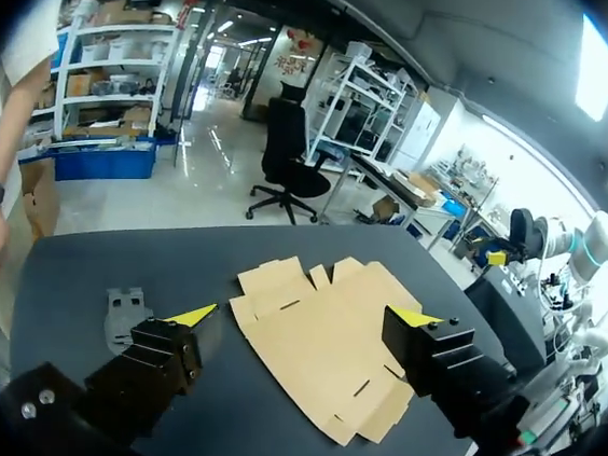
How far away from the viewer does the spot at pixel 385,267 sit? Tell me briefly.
0.60 m, roughly.

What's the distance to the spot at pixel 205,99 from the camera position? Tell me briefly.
Approximately 3.92 m.

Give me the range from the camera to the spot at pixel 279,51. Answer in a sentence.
The spot at pixel 279,51 sits about 2.24 m away.

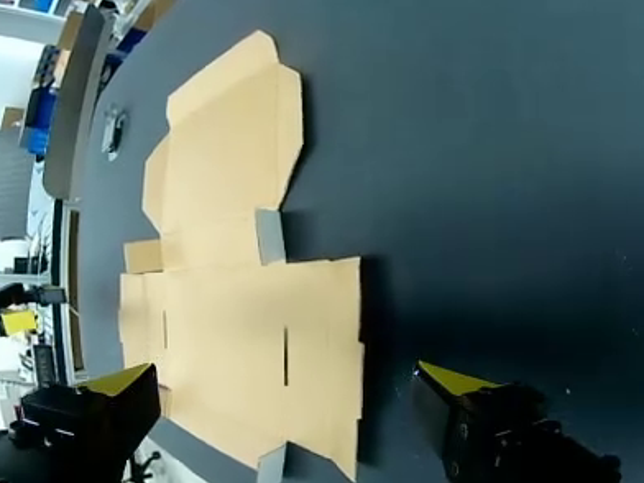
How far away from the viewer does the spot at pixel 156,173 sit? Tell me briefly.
0.39 m, roughly.

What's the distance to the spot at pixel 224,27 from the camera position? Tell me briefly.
Approximately 0.34 m.

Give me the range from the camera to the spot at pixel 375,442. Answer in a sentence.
The spot at pixel 375,442 sits about 0.19 m away.

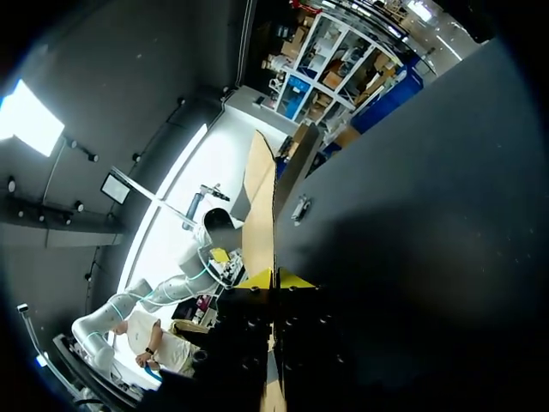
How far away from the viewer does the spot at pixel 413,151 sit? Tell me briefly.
0.19 m, roughly.

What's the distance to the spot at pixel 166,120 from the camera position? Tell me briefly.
Approximately 3.02 m.

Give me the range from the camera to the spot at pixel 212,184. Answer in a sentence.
The spot at pixel 212,184 sits about 3.34 m away.

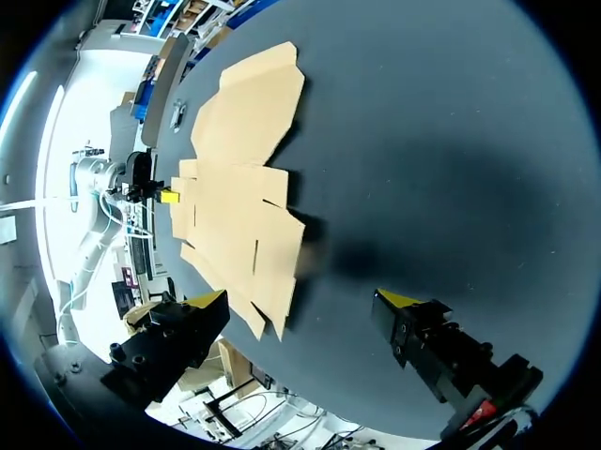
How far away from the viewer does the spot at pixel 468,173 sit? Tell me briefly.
0.10 m, roughly.

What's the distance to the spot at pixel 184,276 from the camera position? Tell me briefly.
Approximately 0.42 m.

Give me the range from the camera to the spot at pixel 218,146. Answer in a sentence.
The spot at pixel 218,146 sits about 0.27 m away.

